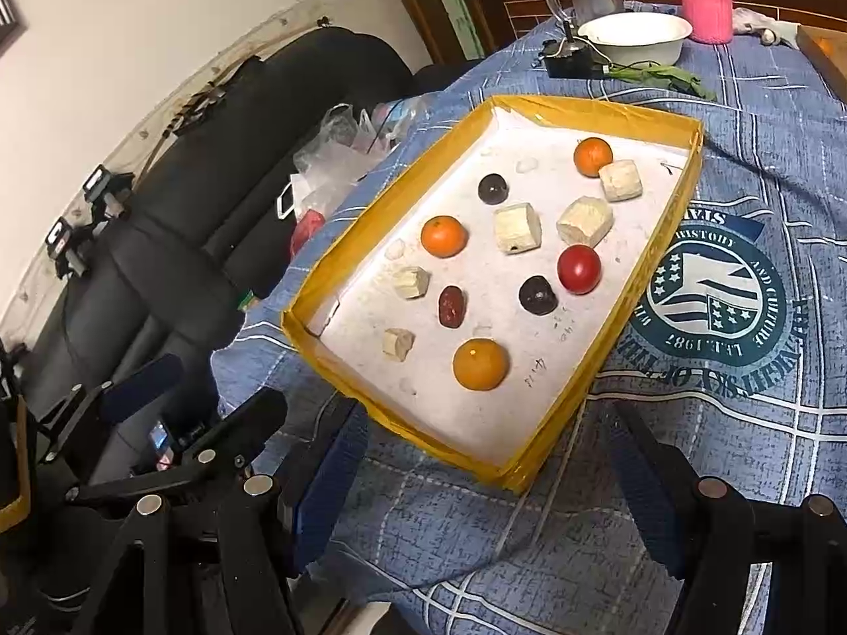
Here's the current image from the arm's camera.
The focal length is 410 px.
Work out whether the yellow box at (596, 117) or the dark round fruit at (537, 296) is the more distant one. The yellow box
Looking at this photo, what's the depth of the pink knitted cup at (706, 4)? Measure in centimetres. 38.0 centimetres
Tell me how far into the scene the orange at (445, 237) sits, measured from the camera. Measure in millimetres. 311 millimetres
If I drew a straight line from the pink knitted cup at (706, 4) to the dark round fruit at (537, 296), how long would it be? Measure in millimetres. 496 millimetres
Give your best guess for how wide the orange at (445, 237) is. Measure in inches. 1.4 inches
